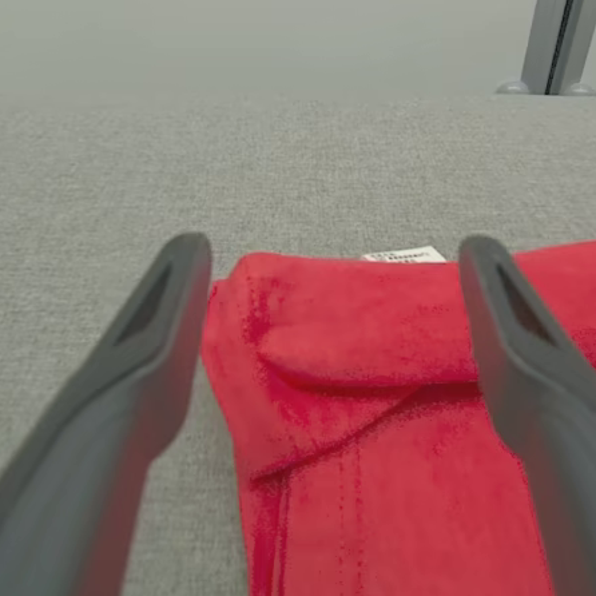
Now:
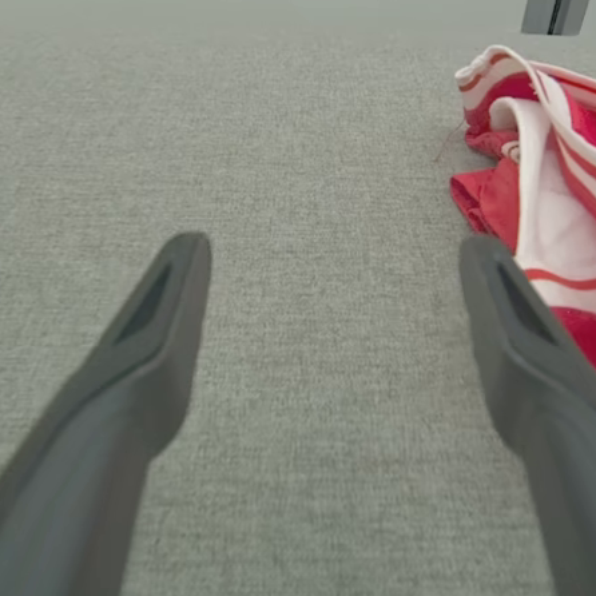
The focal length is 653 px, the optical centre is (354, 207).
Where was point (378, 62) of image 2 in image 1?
[378, 135]
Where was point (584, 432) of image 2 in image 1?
on the gripper
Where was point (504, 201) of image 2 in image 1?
hidden
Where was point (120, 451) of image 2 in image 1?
on the gripper
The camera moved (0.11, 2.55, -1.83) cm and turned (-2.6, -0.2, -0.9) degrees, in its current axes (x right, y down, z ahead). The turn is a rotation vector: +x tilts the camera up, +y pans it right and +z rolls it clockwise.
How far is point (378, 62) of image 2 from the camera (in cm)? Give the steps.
Match in image 1: (378, 135)
Lens distortion: small
With the camera's turn undone = (378, 135) rotated by (2.6, 0.2, 0.9) degrees = (382, 105)
Shift in y = 105 - 62 = 43 px
Pixels from centre = 105 - 207 = -102 px
Depth = (focal length × move down - pixels from centre × move ahead) / shift = (653 × 2.55 - (-102) × (-1.83)) / 43 = (1665.15 - 186.66) / 43 = 1478.49 / 43 = 34.4 cm
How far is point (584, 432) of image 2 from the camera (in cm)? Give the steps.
Match in image 1: it moves with the camera, so can't triangulate
Depth by eye ≈ 7.1 cm
